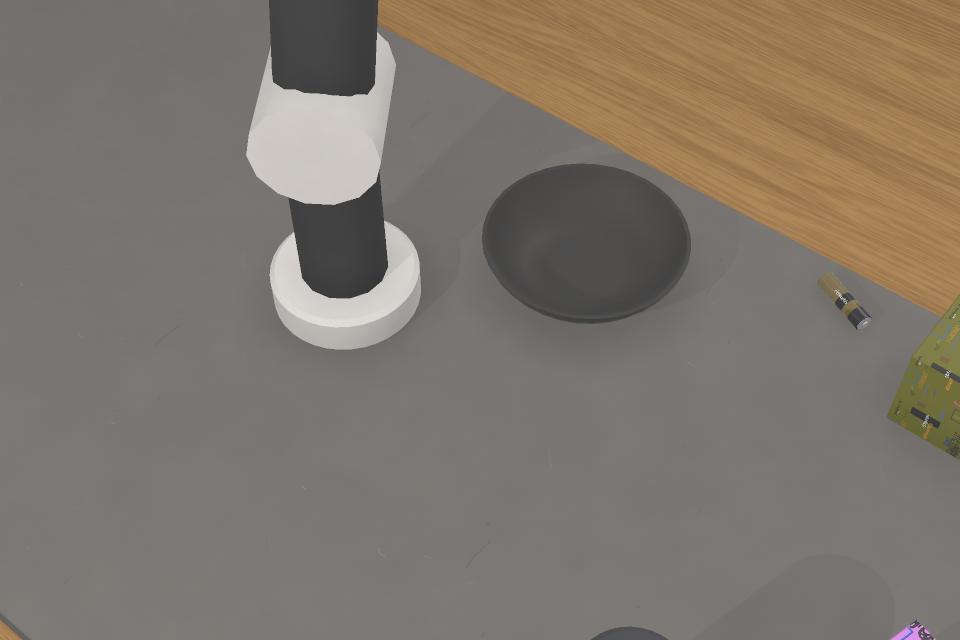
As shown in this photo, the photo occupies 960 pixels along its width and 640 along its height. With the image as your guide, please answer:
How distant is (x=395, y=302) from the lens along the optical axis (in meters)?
0.967

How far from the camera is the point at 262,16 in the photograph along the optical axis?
4.026 feet

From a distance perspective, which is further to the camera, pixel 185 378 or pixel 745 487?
pixel 185 378

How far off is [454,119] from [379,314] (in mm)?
251

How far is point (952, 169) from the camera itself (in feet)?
6.927

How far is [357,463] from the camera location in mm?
920

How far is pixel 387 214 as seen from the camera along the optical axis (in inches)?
42.07

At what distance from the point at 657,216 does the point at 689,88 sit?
1.264m

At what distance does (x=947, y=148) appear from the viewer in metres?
2.141

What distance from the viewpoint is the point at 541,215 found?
104.8cm

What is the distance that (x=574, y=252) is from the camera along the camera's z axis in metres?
1.036

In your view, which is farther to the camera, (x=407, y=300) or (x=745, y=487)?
(x=407, y=300)

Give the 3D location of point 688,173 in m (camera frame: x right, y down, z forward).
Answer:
(0.336, -0.236, 2.109)

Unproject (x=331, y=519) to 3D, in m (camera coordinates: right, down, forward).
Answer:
(-0.101, 0.136, 0.892)

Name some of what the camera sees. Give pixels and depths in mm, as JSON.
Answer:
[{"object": "bowl", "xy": [586, 242], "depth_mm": 1043}]

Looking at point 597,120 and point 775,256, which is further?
point 597,120

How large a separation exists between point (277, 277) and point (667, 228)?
0.996ft

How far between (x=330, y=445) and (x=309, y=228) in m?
0.154
